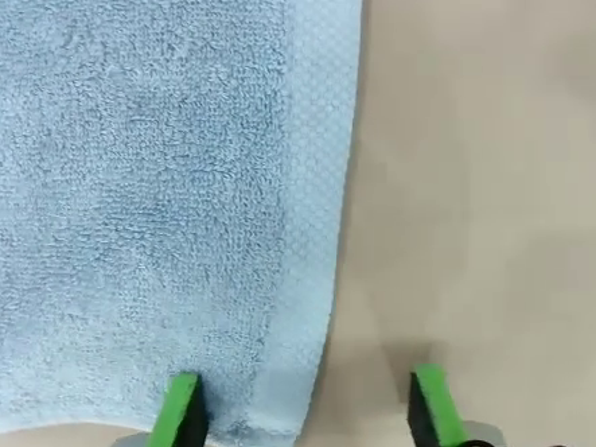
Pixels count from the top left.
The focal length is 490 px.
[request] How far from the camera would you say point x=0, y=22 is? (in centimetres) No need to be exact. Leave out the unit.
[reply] 12
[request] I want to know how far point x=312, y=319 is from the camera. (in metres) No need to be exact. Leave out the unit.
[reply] 0.14
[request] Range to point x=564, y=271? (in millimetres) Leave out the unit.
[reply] 139
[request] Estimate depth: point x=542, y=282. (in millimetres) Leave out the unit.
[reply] 140
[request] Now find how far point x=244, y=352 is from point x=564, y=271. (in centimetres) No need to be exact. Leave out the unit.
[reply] 10
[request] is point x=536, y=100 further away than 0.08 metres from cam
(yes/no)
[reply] Yes
